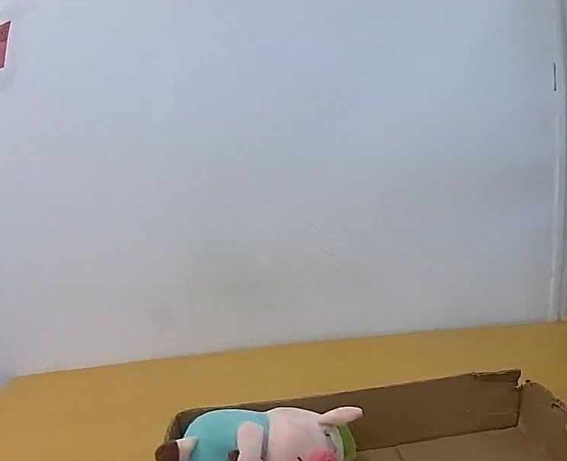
**Question:** whether the surface at (526, 322) is farther from the viewer than the teal shirt seen at (212, 454)
**Answer:** Yes.

**Question:** Check whether the surface at (372, 264) lies at a greater depth than the surface at (487, 402).
**Answer:** Yes.

**Question:** Measure the straight-line distance from the surface at (204, 102) to the teal shirt seen at (212, 454).
**Answer:** About 0.703 metres apart.

**Question:** The surface at (502, 322) — depth?
**Answer:** The depth is 0.993 metres.

**Question:** Let me know the depth of the surface at (164, 285).
**Answer:** The depth is 0.945 metres.

**Question:** Find the real distance, not the image one, between the surface at (526, 322) and the surface at (487, 402).
**Answer:** approx 0.578 metres

**Question:** Looking at this photo, what's the depth of the surface at (204, 102)?
**Answer:** Maybe 0.923 metres.

